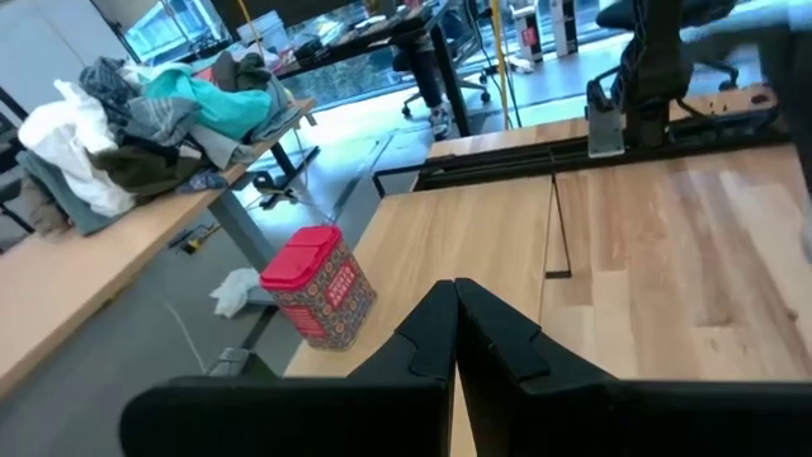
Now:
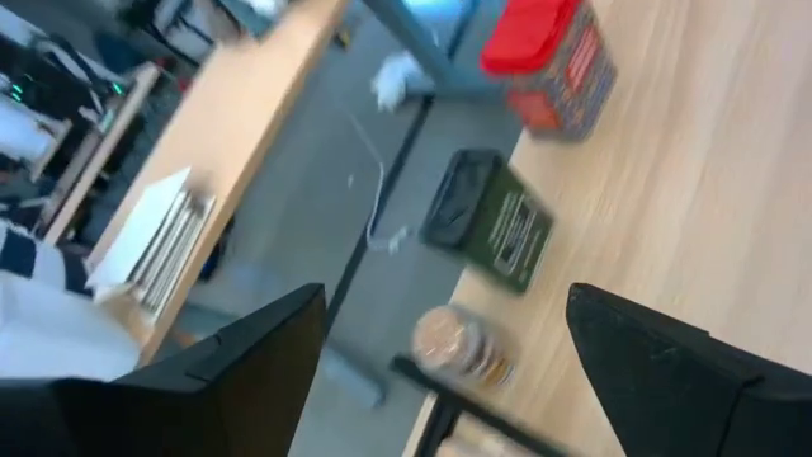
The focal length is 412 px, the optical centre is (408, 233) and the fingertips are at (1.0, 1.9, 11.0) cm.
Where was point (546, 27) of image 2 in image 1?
[309, 258]
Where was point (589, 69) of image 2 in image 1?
[348, 292]
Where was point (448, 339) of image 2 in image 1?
out of view
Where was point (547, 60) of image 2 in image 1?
[307, 282]
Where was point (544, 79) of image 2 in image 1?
[306, 296]
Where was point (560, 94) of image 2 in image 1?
[321, 308]
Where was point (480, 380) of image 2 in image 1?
out of view
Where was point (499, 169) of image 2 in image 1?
[253, 365]
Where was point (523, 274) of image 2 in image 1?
out of view
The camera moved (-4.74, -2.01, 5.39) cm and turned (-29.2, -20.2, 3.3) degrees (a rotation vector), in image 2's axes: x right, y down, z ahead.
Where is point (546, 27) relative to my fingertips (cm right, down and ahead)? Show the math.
In image 1: (309, 258)
Lens distortion: small
Without the rotation = (309, 258) rotated by (29.2, 20.2, -3.3) degrees = (452, 36)
Shift in x = 452 - 546 = -94 px
Pixels from centre = 452 - 408 = 44 px
Depth = (focal length * move right - pixels from centre * move ahead) / shift = (412 * (-4.74) - 44 * 5.39) / (-94) = (-1952.88 - 237.16) / (-94) = -2190.04 / (-94) = 23.3 cm
Right of the camera ≈ 7.8 cm
Down from the camera ≈ -11.8 cm
From the fingertips = (right, down, depth) - fingertips = (7.8, -11.8, 23.3) - (1.0, 1.9, 11.0) = (6.8, -13.7, 12.3) cm
Between the fingers? no
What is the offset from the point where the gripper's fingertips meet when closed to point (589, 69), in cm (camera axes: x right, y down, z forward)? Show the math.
In image 1: (348, 292)
Lens distortion: small
Without the rotation = (348, 292) rotated by (29.2, 20.2, -3.3) degrees = (496, 71)
Shift in x = 496 - 589 = -93 px
Pixels from centre = 496 - 408 = 88 px
Depth = (focal length * move right - pixels from centre * move ahead) / shift = (412 * (-4.74) - 88 * 5.39) / (-93) = (-1952.88 - 474.32) / (-93) = -2427.2 / (-93) = 26.1 cm
Right of the camera ≈ 11.5 cm
Down from the camera ≈ -10.5 cm
From the fingertips = (right, down, depth) - fingertips = (11.5, -10.5, 26.1) - (1.0, 1.9, 11.0) = (10.5, -12.4, 15.1) cm
Between the fingers? no
